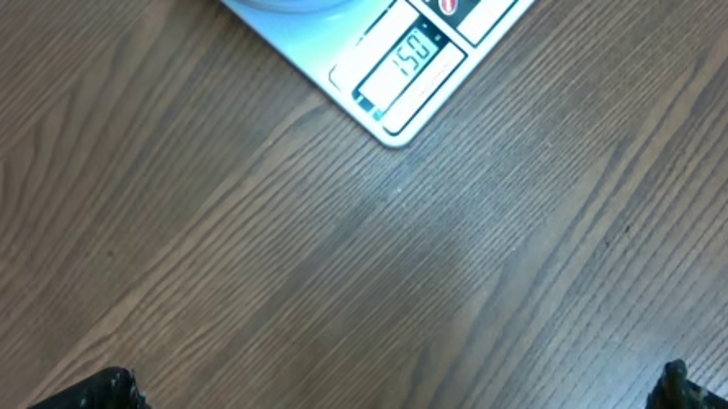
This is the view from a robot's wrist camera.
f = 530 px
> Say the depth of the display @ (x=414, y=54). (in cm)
32.2
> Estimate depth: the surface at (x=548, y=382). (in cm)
31.9
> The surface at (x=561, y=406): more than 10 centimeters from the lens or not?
Yes.
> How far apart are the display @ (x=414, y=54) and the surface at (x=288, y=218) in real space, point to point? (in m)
0.128
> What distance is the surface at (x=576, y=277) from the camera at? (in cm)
32.0
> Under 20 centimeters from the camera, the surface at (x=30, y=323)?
No.
